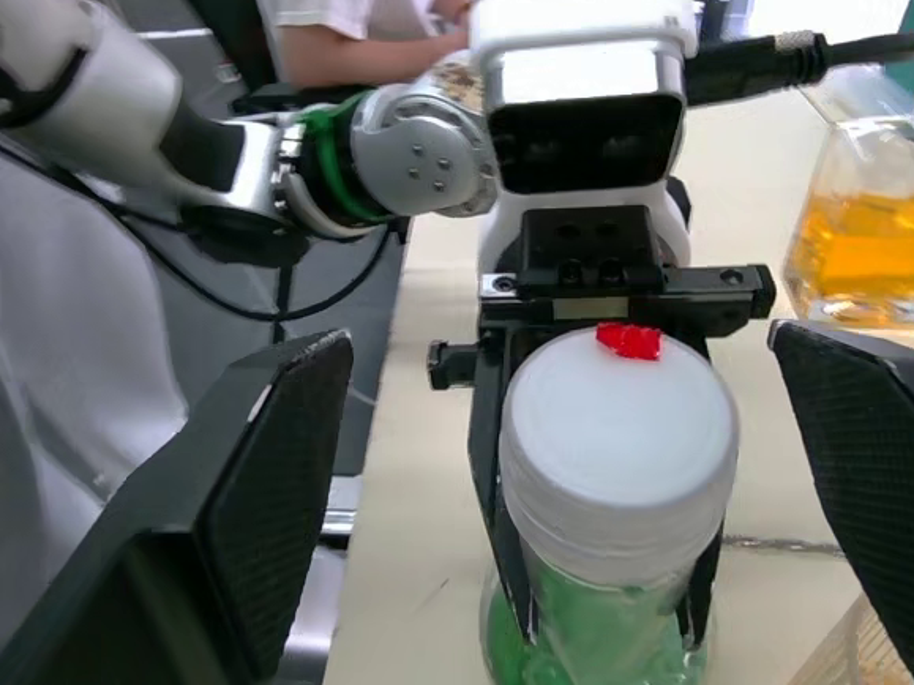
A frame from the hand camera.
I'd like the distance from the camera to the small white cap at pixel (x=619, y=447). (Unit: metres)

0.088m.

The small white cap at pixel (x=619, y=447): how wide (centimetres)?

3.4cm.

